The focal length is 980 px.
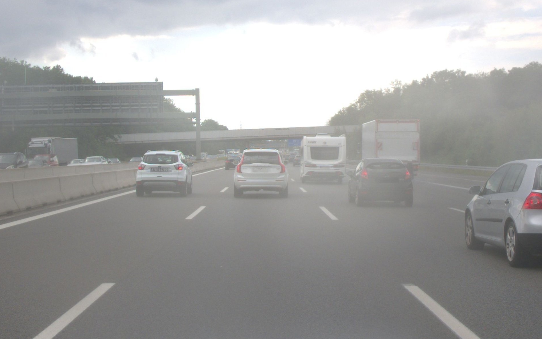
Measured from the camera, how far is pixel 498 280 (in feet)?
39.8

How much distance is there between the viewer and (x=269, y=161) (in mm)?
33246

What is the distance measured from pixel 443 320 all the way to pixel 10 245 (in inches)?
368

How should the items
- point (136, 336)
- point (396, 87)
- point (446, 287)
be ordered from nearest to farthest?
point (136, 336), point (446, 287), point (396, 87)

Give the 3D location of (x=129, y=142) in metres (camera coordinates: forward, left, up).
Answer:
(33.40, 4.81, 0.89)

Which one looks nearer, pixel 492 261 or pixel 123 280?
pixel 123 280

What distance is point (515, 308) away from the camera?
9.93 metres

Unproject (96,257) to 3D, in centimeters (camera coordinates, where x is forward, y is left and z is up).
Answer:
(1452, 258, -130)

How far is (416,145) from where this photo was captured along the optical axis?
177 ft

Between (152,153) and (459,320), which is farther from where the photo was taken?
(152,153)

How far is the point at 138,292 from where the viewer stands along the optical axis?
1085cm

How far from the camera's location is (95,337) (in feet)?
27.0

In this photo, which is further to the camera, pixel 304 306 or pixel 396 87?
pixel 396 87

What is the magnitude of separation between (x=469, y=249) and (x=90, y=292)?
779 cm

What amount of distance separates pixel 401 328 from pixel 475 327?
25.5 inches

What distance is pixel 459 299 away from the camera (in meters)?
10.6

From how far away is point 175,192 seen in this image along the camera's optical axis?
3389cm

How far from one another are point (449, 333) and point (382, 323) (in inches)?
32.0

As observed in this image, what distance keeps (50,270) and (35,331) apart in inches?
174

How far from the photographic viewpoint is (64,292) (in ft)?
35.5

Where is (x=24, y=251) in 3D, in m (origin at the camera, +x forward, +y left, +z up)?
(15.23, 3.83, -1.27)

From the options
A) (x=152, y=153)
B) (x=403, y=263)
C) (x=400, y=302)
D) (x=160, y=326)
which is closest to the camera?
(x=160, y=326)

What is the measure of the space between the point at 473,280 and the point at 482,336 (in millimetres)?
4022
